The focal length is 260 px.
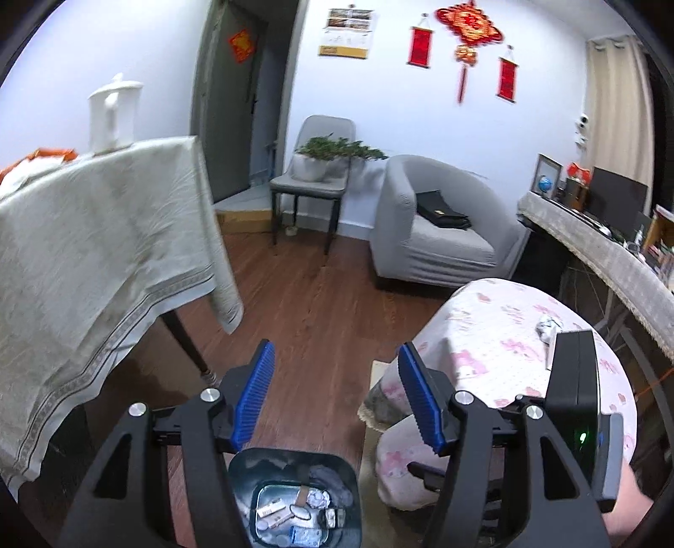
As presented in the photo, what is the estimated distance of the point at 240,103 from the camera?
1987 millimetres

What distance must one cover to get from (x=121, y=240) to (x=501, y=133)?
1957mm

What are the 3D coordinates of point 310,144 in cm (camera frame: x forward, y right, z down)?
(121.0, -13.0, -70.2)

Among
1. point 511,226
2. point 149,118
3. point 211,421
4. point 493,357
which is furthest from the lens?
point 149,118

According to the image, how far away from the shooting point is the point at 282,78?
235.8cm

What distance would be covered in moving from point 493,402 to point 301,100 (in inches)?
72.41

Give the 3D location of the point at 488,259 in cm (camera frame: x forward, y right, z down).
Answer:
(114.6, 77.3, -10.3)

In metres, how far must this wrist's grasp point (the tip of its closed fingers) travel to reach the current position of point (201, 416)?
0.078

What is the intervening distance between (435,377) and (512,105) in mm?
1968

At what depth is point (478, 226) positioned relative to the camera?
50.37 inches

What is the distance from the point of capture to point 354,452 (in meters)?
0.625

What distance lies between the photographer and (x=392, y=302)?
1271 millimetres

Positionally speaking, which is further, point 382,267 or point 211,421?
point 382,267

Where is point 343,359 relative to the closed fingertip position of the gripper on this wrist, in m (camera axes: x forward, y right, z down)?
(0.799, 0.032, 0.261)

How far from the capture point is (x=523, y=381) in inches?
10.26

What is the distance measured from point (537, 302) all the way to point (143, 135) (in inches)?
84.32

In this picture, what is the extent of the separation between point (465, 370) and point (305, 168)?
4.284 ft

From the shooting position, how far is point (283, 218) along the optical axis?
73.10 inches

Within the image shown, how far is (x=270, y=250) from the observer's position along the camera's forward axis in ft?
5.084

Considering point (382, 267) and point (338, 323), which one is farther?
point (382, 267)

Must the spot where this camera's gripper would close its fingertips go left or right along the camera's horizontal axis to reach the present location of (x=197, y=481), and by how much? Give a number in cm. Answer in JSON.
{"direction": "left", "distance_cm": 3.5}

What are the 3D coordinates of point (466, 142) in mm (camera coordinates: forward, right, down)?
(1363, 863, -901)

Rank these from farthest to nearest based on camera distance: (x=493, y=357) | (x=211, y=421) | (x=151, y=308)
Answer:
(x=151, y=308)
(x=493, y=357)
(x=211, y=421)

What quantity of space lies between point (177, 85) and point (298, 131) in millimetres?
1067

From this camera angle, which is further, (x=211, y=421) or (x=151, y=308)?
(x=151, y=308)

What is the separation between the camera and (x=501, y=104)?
1.153 metres

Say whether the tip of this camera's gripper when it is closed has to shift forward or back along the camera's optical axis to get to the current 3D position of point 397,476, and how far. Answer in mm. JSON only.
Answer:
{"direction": "forward", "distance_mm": 168}
